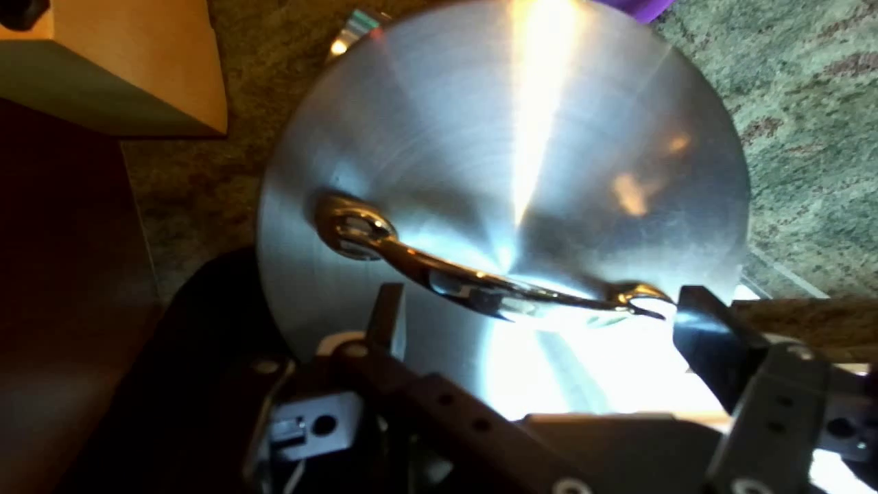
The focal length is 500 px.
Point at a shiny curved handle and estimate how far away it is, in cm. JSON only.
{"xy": [354, 230], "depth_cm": 17.5}
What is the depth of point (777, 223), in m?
0.545
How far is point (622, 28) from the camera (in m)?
0.161
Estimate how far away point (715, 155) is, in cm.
17.6
